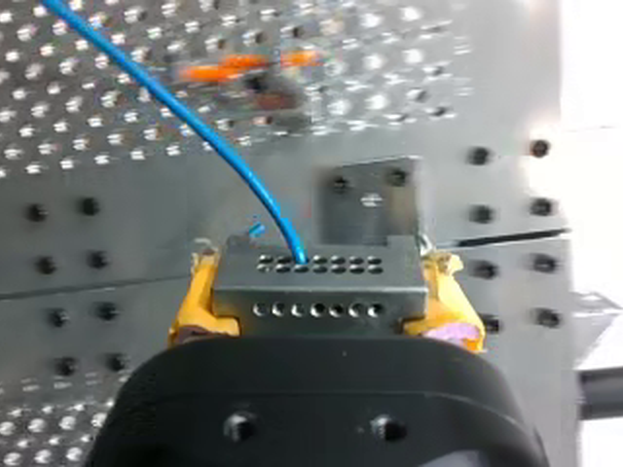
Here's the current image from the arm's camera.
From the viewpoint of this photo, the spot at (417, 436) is 7.3cm away.
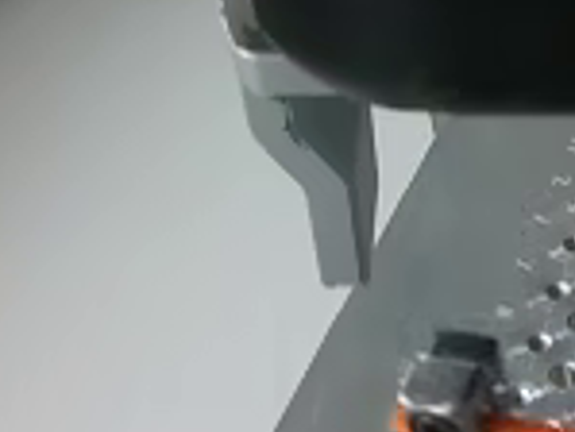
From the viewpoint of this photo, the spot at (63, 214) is 167.5cm away.
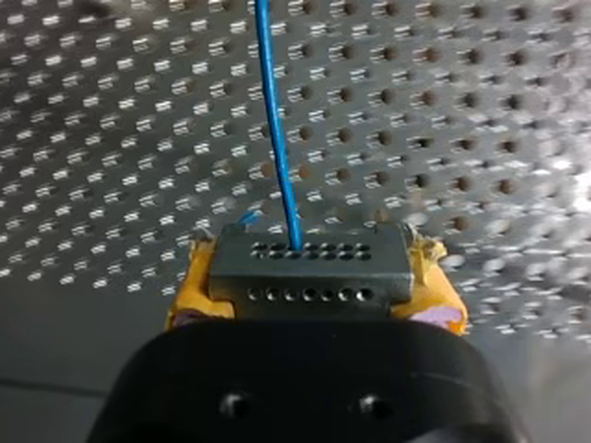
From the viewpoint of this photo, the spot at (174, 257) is 31.9cm away.
